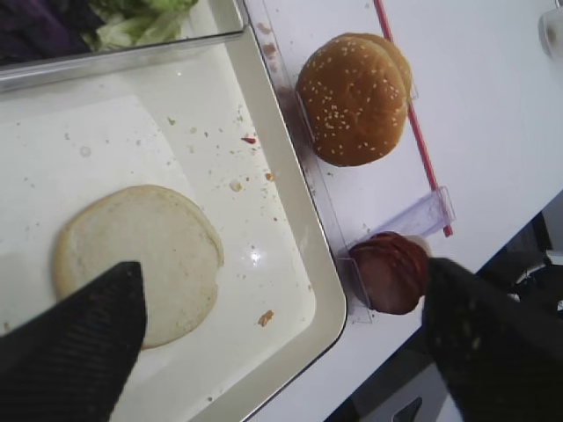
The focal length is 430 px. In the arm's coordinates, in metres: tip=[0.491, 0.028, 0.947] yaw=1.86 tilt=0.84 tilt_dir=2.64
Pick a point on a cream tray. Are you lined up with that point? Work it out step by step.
Cream tray: pixel (263, 219)
Spot straight below the gripper: (106, 280)
Gap right in the picture ≈ 0.105 m
Gap up in the picture ≈ 0.040 m
Picture right, in the arm's axes = (cos(yaw), sin(yaw)) = (cos(1.86), sin(1.86)) = (-0.285, 0.958)
Picture up, in the arm's axes = (-sin(yaw), cos(yaw)) = (-0.958, -0.285)
Move = gap right × picture right + gap up × picture up = 0.105 × (-0.285, 0.958) + 0.040 × (-0.958, -0.285) = (-0.068, 0.089) m
New position = tip + move = (0.491, 0.028) + (-0.068, 0.089) = (0.423, 0.117) m
Distance to move = √((-0.068)² + 0.089²) = 0.112 m
Lined up (within 0.02 m)? 0.112 ≥ 0.02, so no
